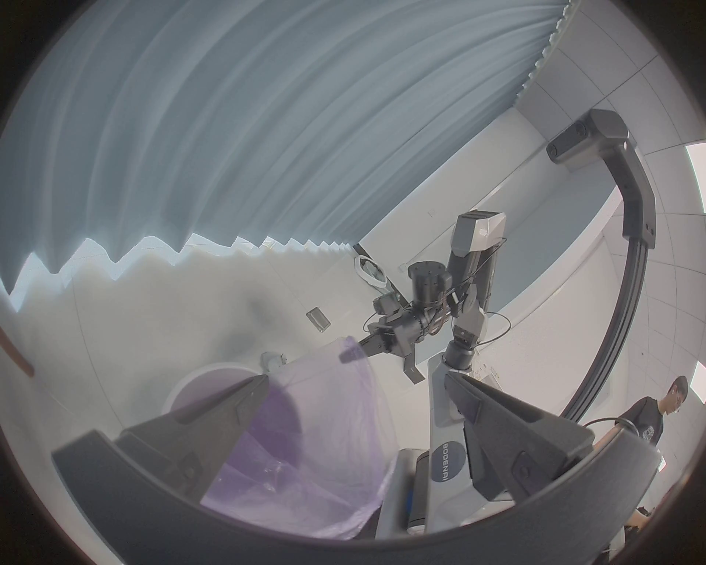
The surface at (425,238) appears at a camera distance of 199 centimeters.
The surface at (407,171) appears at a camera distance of 132 centimeters.
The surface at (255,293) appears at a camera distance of 74 centimeters.
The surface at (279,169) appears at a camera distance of 55 centimeters.
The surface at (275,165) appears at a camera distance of 53 centimeters.
